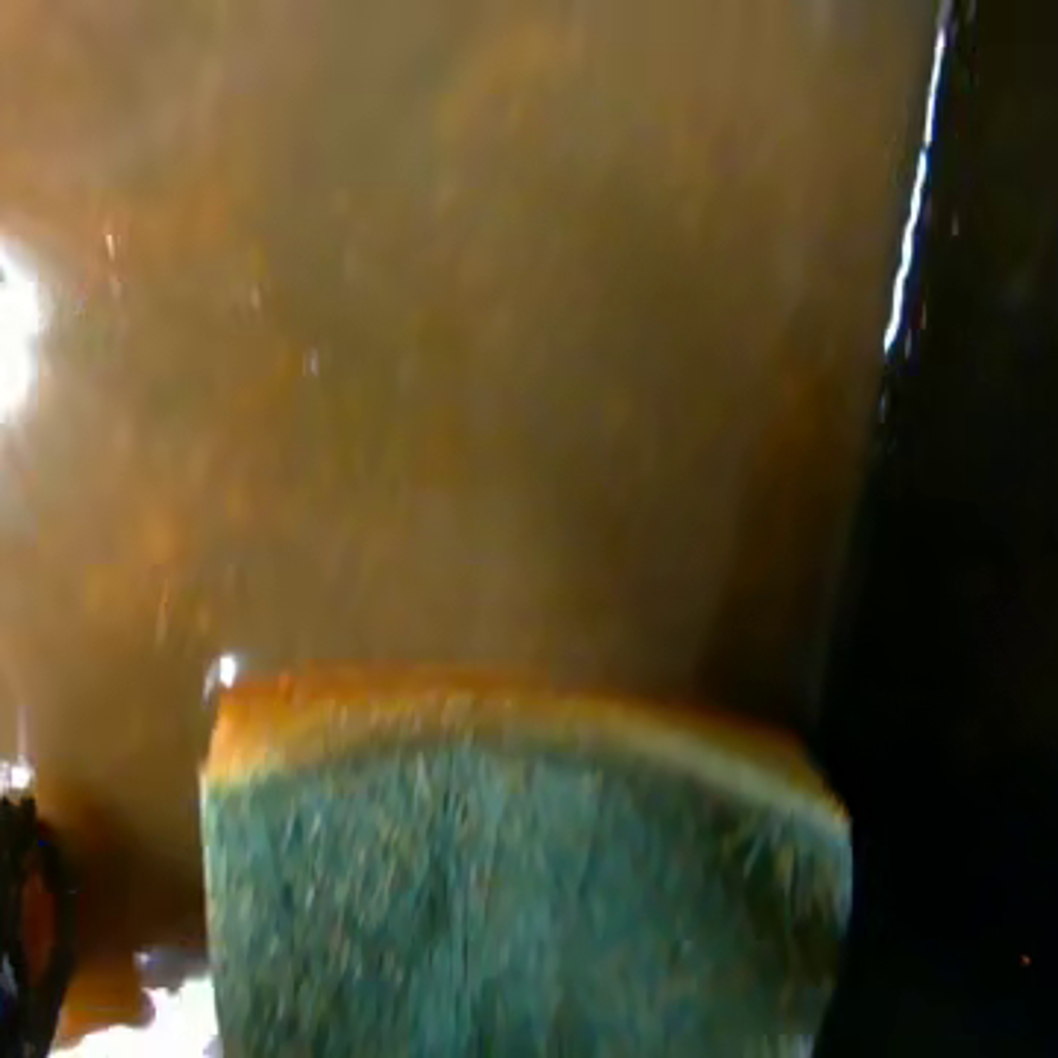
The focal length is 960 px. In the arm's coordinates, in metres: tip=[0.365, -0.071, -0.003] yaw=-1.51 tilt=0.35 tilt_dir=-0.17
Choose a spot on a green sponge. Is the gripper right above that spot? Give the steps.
Green sponge: pixel (518, 868)
Spot straight below the gripper: (409, 869)
Error right in the image: about 0.009 m
Error up in the image: about 0.005 m
Image right, in the arm's axes = (cos(yaw), sin(yaw)) = (cos(-1.51), sin(-1.51)) = (0.061, -0.998)
Image up, in the arm's axes = (-sin(yaw), cos(yaw)) = (0.998, 0.061)
Move = error right * image right + error up * image up = 0.009 * (0.061, -0.998) + 0.005 * (0.998, 0.061) = (0.006, -0.009) m
Goal = tip + move = (0.365, -0.071) + (0.006, -0.009) = (0.371, -0.080) m
Distance to move = sqrt(0.006^2 + (-0.009)^2) = 0.011 m
Lined up (within 0.02 m)? 0.011 < 0.02, so yes
